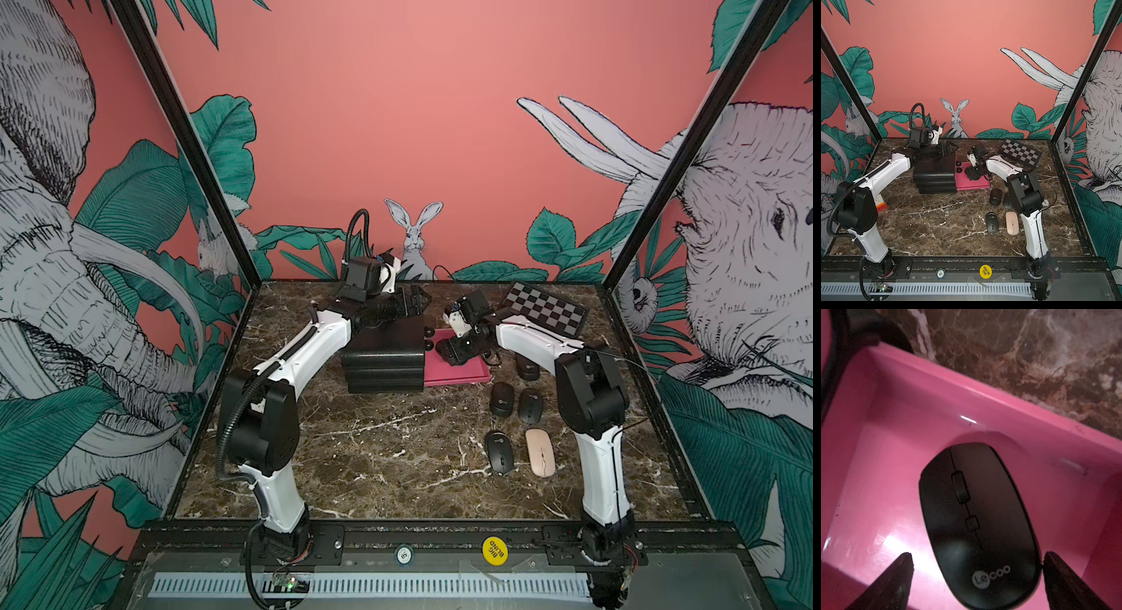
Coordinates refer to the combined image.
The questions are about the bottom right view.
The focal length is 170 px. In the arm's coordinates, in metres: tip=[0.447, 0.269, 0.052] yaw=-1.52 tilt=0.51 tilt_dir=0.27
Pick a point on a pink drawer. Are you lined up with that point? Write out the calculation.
Pink drawer: at (1024, 414)
Going straight down, the gripper lands at: (977, 559)
Error right in the image ≈ 0.025 m
Error up in the image ≈ 0.074 m
Image right, in the arm's axes = (cos(yaw), sin(yaw)) = (cos(-1.52), sin(-1.52)) = (0.051, -0.999)
Image up, in the arm's axes = (-sin(yaw), cos(yaw)) = (0.999, 0.051)
Move = error right × image right + error up × image up = 0.025 × (0.051, -0.999) + 0.074 × (0.999, 0.051) = (0.075, -0.021) m
Target = tip + move = (0.447, 0.269) + (0.075, -0.021) = (0.522, 0.248) m
Distance to move = √(0.075² + (-0.021)²) = 0.078 m
Lined up (within 0.02 m)? 0.078 ≥ 0.02, so no
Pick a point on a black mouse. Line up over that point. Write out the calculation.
Black mouse: at (972, 507)
Going straight down, the gripper lands at: (977, 559)
Error right in the image ≈ -0.003 m
Error up in the image ≈ 0.028 m
Image right, in the arm's axes = (cos(yaw), sin(yaw)) = (cos(-1.52), sin(-1.52)) = (0.051, -0.999)
Image up, in the arm's axes = (-sin(yaw), cos(yaw)) = (0.999, 0.051)
Move = error right × image right + error up × image up = -0.003 × (0.051, -0.999) + 0.028 × (0.999, 0.051) = (0.028, 0.004) m
Target = tip + move = (0.447, 0.269) + (0.028, 0.004) = (0.475, 0.273) m
Distance to move = √(0.028² + 0.004²) = 0.028 m
Lined up already (within 0.02 m)? 0.028 ≥ 0.02, so no
